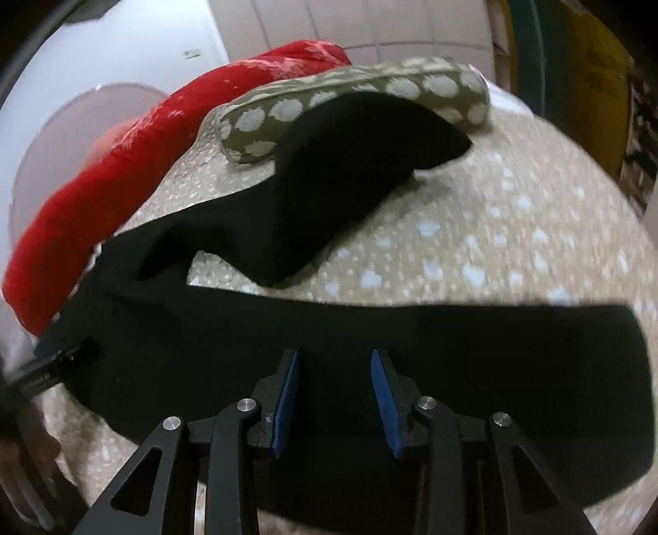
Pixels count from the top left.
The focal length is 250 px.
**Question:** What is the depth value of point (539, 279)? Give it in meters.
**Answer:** 0.117

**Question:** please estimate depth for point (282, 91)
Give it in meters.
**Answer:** 0.260

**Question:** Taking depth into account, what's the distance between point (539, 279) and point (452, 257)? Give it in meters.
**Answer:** 0.060

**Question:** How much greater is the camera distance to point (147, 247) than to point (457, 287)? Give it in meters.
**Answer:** 0.059

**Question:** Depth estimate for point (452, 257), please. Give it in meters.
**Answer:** 0.144

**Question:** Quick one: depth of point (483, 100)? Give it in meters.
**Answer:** 0.213

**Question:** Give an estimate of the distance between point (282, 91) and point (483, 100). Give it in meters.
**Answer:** 0.271

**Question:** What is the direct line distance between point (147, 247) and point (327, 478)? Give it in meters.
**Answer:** 0.233

